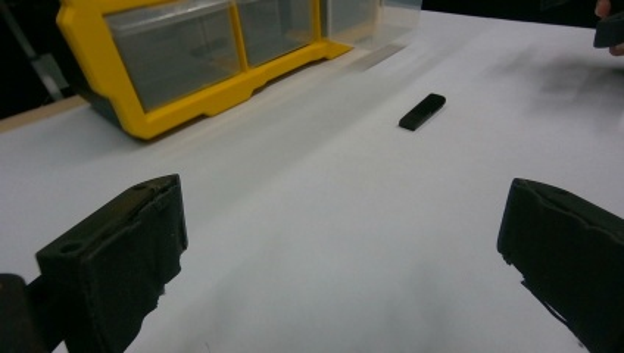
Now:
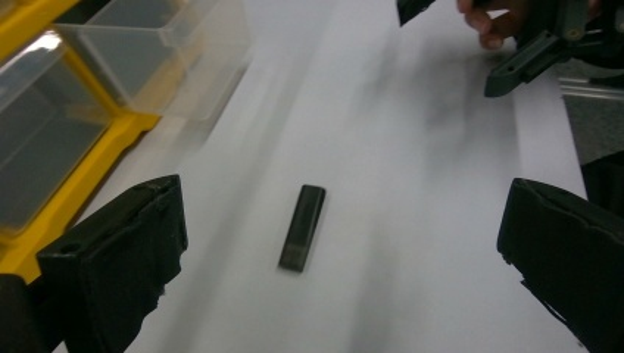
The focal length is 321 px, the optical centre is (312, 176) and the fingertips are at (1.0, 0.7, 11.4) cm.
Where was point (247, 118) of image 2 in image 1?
[397, 67]
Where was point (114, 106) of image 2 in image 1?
[318, 34]
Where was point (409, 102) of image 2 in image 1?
[530, 79]
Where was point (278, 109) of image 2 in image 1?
[421, 67]
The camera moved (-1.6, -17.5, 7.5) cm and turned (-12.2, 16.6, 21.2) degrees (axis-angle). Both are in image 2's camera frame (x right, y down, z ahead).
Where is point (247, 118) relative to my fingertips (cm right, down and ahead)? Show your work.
In image 1: (397, 67)
Lens distortion: small
With the camera's turn undone = (397, 67) rotated by (12.2, -16.6, -21.2) degrees = (245, -22)
Disparity in y = -22 − 118 = -140 px
Pixels from centre = -22 − 176 = -198 px
Depth = (focal length × move down − pixels from centre × move ahead) ÷ disparity = (321 × (-17.5) − (-198) × 7.5) ÷ (-140) = (-5617.5 − (-1485)) ÷ (-140) = -4132.5 ÷ (-140) = 29.5 cm
Right of the camera = (x − centre x) × depth ÷ focal length = (247 − 312) × 29.5 ÷ 321 = -6.0 cm
Down from the camera = (y − centre y) × depth ÷ focal length = (118 − 176) × 29.5 ÷ 321 = -5.3 cm
Offset = (right, down, depth) − fingertips = (-6.0, -5.3, 29.5) − (1.0, 0.7, 11.4) = (-7.0, -6.0, 18.1) cm
Between the fingers? no
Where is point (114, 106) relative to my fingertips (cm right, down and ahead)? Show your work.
In image 1: (318, 34)
Lens distortion: small
With the camera's turn undone = (318, 34) rotated by (12.2, -16.6, -21.2) degrees = (141, -42)
Disparity in y = -42 − 106 = -148 px
Pixels from centre = -42 − 176 = -218 px
Depth = (focal length × move down − pixels from centre × move ahead) ÷ disparity = (321 × (-17.5) − (-218) × 7.5) ÷ (-148) = (-5617.5 − (-1635)) ÷ (-148) = -3982.5 ÷ (-148) = 26.9 cm
Right of the camera ≈ -16.8 cm
Down from the camera ≈ -6.0 cm
Offset = (right, down, depth) − fingertips = (-16.8, -6.0, 26.9) − (1.0, 0.7, 11.4) = (-17.8, -6.7, 15.5) cm
Between the fingers? no
